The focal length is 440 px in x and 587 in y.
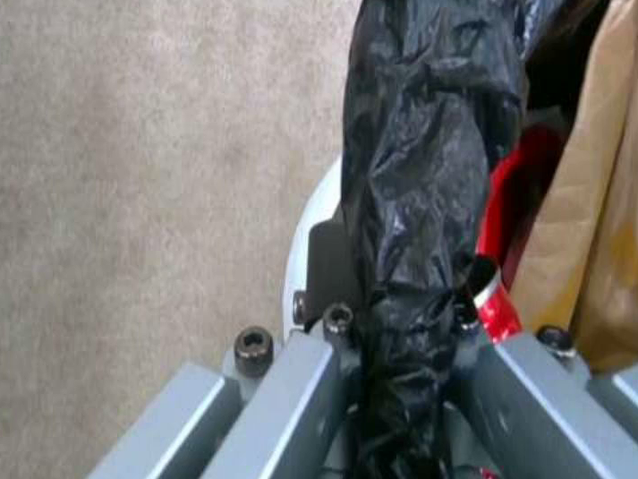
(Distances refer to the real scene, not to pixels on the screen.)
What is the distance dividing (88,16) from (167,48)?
10.1cm

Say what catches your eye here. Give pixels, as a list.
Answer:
- crinkly black plastic bag [421,153]

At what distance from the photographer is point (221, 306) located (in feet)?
1.658

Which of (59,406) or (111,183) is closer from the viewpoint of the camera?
(59,406)

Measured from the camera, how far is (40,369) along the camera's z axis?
45.6 centimetres

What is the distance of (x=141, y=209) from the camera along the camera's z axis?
51.0 centimetres

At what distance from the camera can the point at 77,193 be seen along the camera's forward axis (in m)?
0.500

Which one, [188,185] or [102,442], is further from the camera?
[188,185]

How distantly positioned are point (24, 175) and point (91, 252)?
10.1cm

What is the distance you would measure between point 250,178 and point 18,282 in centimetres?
26.1

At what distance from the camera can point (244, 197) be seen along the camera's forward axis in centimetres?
53.8

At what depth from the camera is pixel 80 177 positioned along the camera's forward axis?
1.654ft

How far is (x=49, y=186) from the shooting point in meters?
0.495

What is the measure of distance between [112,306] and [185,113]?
19.3 centimetres

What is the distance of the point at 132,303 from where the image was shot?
0.487m

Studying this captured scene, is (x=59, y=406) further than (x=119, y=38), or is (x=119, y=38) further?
(x=119, y=38)

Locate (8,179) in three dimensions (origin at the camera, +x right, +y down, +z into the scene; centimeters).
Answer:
(-34.3, -5.0, 48.8)

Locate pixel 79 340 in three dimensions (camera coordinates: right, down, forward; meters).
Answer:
(-0.252, 0.080, 0.469)
